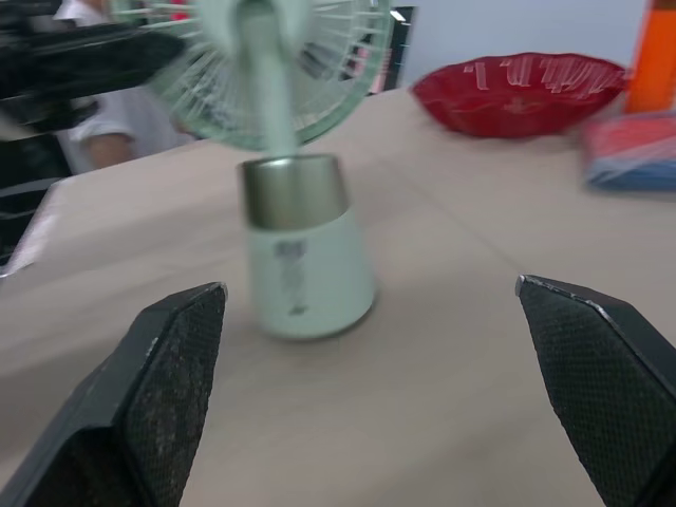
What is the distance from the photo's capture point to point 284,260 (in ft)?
0.744

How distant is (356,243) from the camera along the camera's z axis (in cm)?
24.7

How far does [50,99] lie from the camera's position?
198mm

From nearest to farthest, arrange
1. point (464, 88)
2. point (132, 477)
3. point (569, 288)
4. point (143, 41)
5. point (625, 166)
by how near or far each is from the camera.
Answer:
point (132, 477)
point (569, 288)
point (143, 41)
point (625, 166)
point (464, 88)

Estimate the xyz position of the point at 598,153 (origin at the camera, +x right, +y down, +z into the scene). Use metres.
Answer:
(0.225, -0.094, 0.362)

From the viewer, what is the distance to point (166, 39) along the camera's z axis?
200 mm

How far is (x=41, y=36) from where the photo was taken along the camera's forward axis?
186 mm

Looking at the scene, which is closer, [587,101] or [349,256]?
[349,256]

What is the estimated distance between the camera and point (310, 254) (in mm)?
227

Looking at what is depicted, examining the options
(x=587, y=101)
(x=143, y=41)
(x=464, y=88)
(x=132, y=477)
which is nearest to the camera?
(x=132, y=477)

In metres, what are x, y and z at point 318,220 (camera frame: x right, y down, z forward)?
(-0.012, -0.021, 0.224)

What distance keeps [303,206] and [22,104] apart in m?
0.138

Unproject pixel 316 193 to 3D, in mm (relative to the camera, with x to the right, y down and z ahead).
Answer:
(-13, -35, 222)

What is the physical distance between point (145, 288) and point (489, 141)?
0.381 meters

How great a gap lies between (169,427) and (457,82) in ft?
1.880

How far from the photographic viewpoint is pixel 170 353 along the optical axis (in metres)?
0.068

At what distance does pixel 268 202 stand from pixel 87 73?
0.344 feet

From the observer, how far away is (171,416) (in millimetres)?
67

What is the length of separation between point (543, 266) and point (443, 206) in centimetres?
10.7

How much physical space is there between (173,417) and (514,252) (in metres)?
0.277

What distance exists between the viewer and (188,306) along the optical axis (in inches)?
3.09

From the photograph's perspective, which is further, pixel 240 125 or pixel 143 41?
pixel 240 125

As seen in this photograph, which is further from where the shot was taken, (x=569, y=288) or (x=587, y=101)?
(x=587, y=101)
